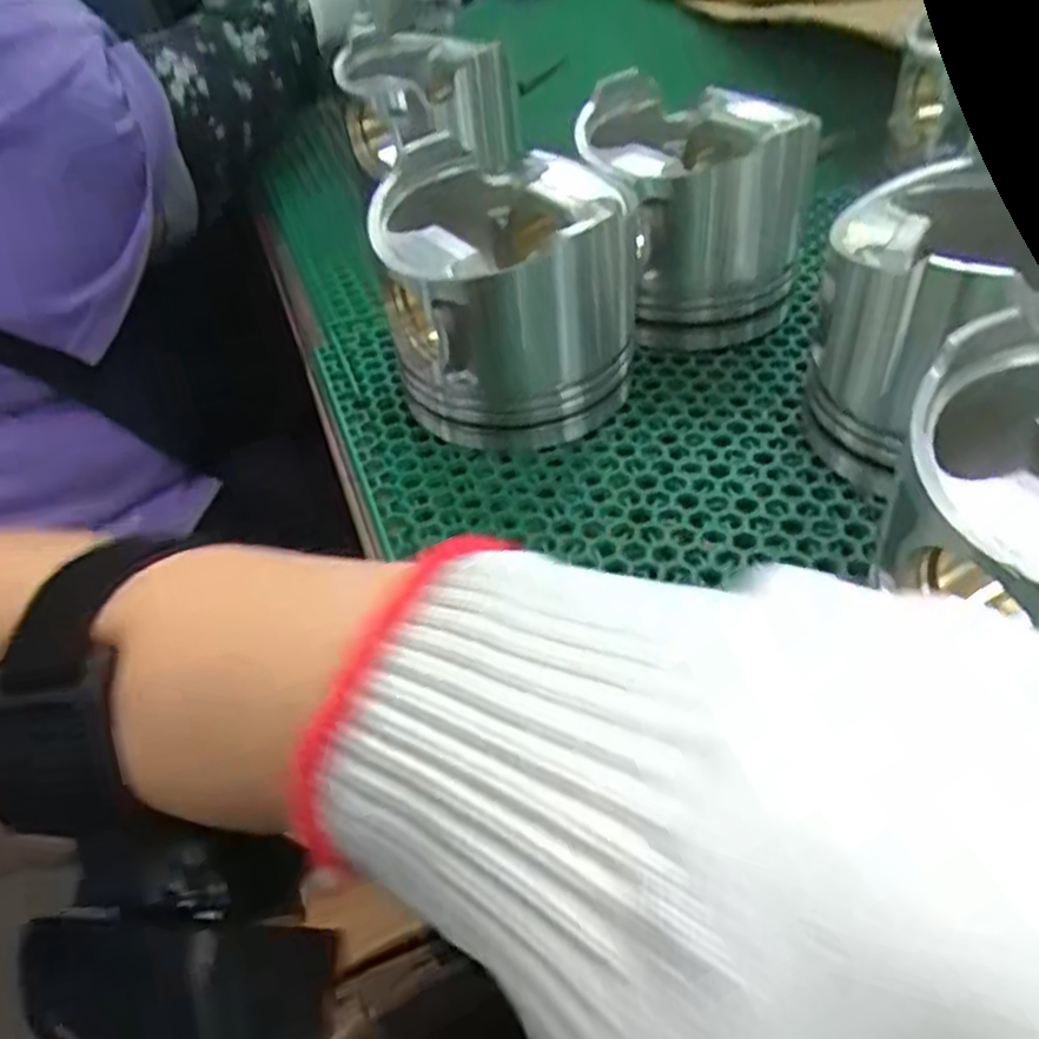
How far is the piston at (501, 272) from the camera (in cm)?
39.6
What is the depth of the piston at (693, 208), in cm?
43.5
